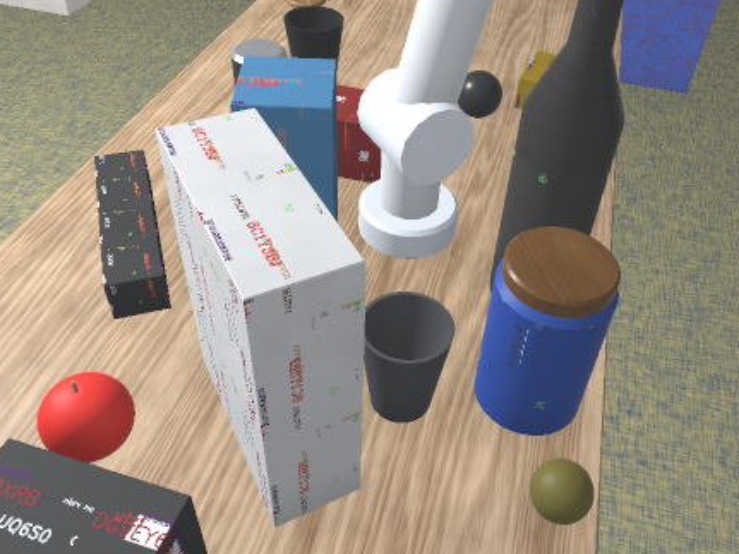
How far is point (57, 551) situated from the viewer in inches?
15.38

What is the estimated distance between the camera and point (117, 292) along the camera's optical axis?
589mm

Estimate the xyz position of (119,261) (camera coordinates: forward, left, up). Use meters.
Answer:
(0.602, 0.208, 0.013)

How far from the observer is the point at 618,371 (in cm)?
143.0

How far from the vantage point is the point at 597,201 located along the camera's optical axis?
21.40 inches

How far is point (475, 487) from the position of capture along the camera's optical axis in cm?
50.0

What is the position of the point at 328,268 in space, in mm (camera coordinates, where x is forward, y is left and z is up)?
(344, 20, 4)

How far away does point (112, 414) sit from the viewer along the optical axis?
48.6 cm

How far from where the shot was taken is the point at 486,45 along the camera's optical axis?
1006 millimetres

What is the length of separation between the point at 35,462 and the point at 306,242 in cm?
21.8

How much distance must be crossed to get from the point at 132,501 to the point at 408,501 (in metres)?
0.182

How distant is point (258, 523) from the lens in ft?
1.573

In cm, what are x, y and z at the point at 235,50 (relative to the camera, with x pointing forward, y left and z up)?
(68.1, 12.8, 21.7)

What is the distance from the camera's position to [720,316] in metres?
1.547
